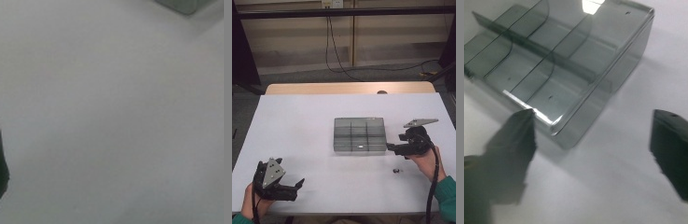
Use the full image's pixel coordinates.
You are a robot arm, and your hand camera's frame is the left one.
Prompt: Please compute the straight-line distance between point (222, 172) and point (145, 108). (Unit: millimetres)
Response: roughly 60 mm

Prompt: Find the distance between point (65, 5) and the camera. (Unit: millimetres)
Response: 276 mm from the camera.

Prompt: Of the two, point (65, 152) and point (222, 172), which is closest to the camera?
Response: That would be point (222, 172).

Prompt: What is the distance between the camera and point (51, 7) (millimetres)?
Response: It's roughly 278 mm from the lens.

Prompt: What is the distance between the camera and point (147, 141) (millimetres)?
Response: Around 168 mm.

Prompt: Tell me how far into the scene point (28, 169) sits, measured from the camera. (Unit: millimetres)
Response: That's 171 mm.

Prompt: How far is point (145, 108) from where the picture was taken (millimetres)?
Response: Looks like 183 mm.

